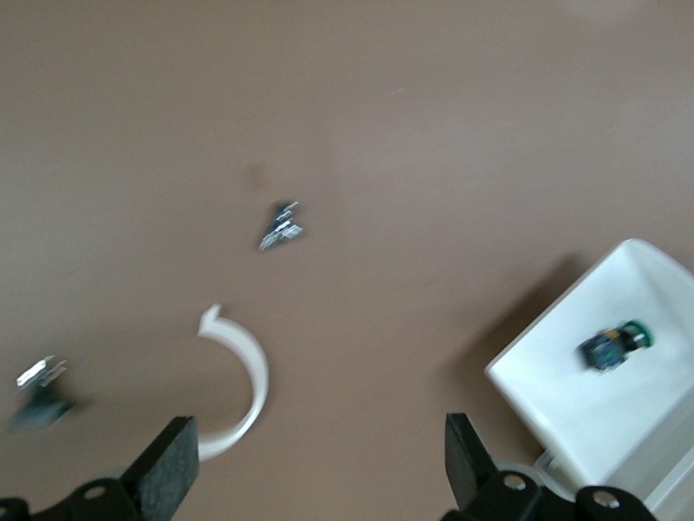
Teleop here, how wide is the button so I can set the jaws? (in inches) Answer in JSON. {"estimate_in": 2.0}
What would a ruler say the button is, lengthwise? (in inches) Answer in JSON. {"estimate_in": 3.7}
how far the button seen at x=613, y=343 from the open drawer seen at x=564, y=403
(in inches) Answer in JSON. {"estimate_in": 4.3}
